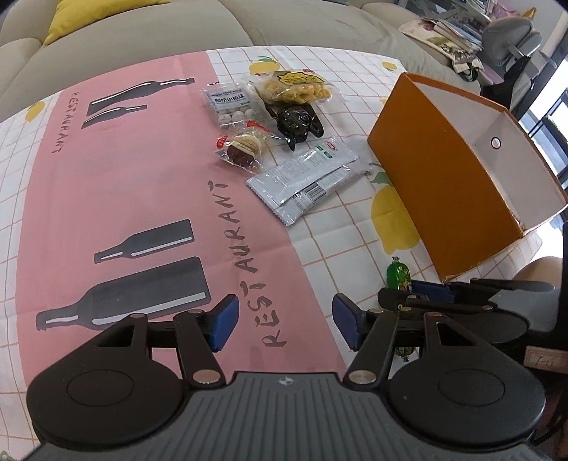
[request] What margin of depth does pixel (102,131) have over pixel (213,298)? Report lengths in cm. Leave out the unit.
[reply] 6.1
